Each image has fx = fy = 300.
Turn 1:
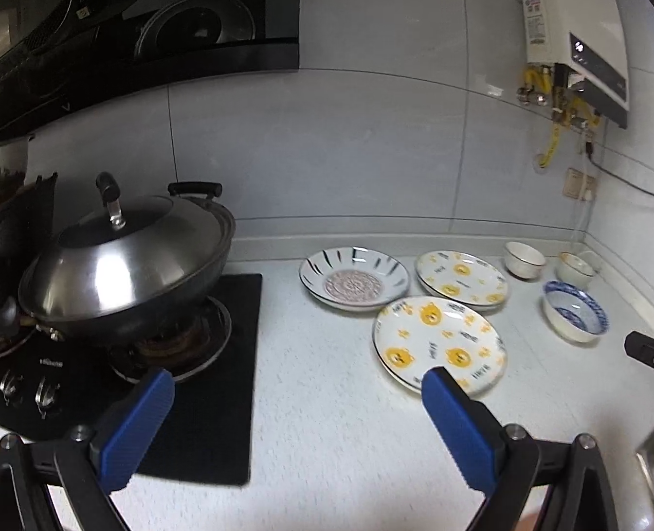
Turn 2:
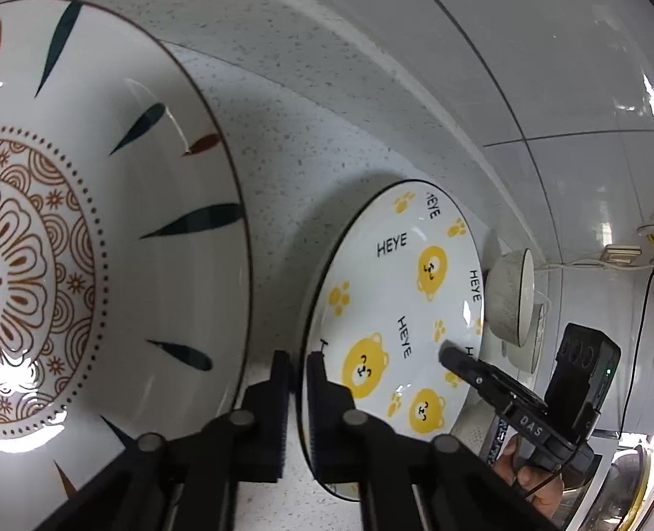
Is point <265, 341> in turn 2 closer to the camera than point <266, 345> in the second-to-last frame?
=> Yes
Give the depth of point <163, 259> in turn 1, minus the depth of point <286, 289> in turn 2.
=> 138 millimeters
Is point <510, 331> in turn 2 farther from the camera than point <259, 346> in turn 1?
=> No
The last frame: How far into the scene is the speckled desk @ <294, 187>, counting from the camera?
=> 155 millimeters
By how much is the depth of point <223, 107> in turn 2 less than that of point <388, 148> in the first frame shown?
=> 450 millimeters
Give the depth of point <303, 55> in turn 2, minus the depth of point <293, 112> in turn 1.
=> -399 millimeters
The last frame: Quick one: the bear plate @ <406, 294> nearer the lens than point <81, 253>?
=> No
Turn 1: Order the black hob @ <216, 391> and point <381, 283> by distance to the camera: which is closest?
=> The black hob @ <216, 391>
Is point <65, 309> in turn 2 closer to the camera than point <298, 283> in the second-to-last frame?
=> Yes
